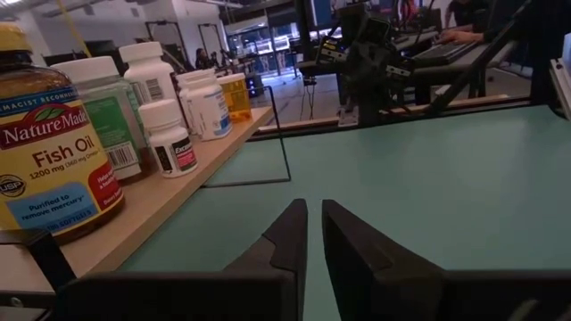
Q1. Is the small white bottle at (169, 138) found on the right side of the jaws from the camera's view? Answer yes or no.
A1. no

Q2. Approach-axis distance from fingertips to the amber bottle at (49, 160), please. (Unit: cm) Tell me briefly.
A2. 6.5 cm more.

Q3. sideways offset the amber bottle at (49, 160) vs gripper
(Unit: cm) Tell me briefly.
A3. Maybe 15.4 cm to the left.

